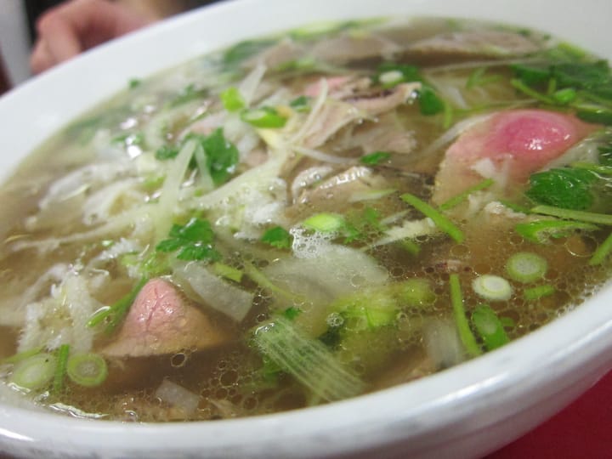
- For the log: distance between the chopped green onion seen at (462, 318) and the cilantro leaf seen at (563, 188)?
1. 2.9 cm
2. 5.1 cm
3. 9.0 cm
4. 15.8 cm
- 2. 5.1 cm
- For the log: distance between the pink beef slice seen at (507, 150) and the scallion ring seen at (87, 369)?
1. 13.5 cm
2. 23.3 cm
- 1. 13.5 cm
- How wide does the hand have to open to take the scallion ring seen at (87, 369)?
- 0.9 cm
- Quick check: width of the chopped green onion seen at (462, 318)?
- 0.3 cm
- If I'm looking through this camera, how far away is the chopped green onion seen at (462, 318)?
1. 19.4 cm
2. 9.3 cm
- 1. 19.4 cm
